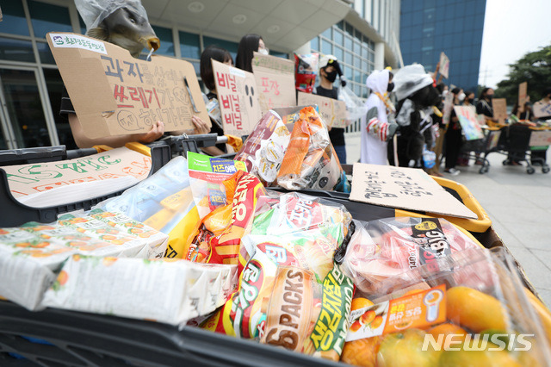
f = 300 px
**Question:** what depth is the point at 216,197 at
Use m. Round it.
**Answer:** 0.89

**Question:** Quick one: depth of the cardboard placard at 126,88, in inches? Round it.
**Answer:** 41

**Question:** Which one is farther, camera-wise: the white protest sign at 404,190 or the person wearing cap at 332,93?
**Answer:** person wearing cap

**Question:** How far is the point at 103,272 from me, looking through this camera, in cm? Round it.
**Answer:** 45

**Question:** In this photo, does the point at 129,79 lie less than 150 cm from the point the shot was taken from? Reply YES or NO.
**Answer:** YES

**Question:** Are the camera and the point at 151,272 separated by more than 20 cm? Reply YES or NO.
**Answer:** YES

